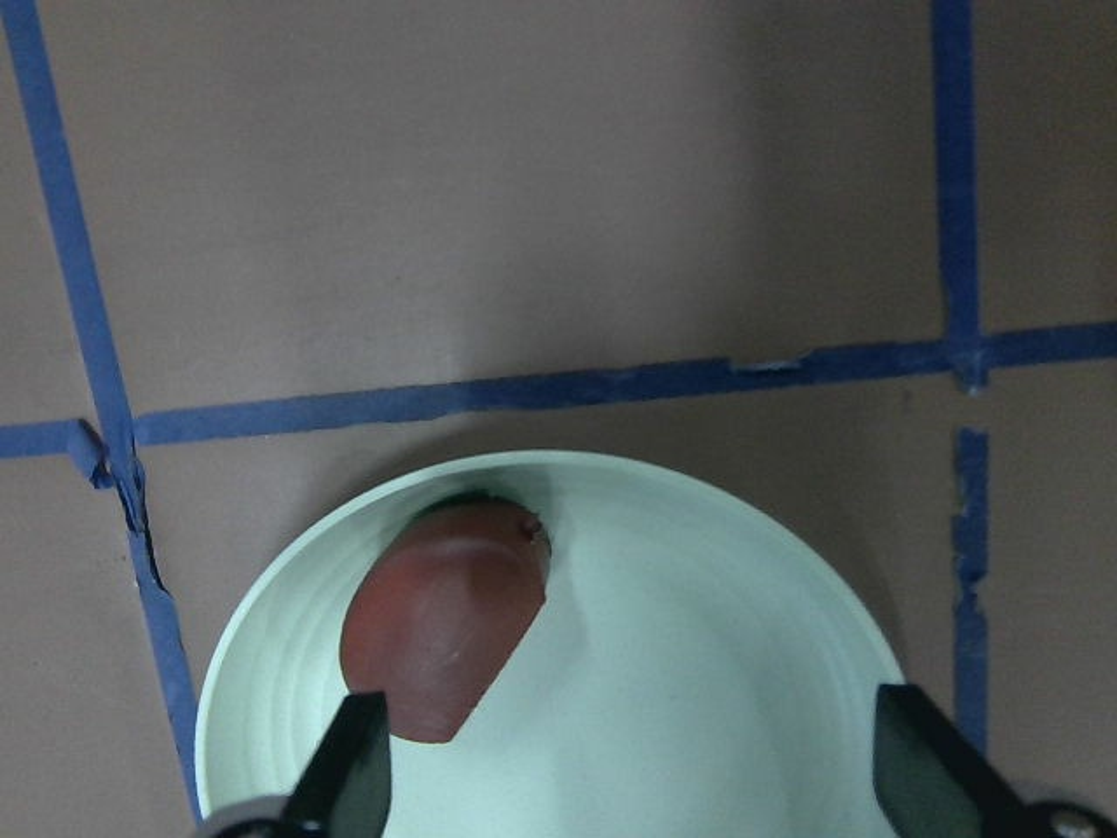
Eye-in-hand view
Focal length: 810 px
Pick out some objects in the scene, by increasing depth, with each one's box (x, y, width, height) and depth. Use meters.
1. red toy fruit: [340, 496, 210, 246]; 0.193 m
2. light green plate: [197, 450, 704, 388]; 0.236 m

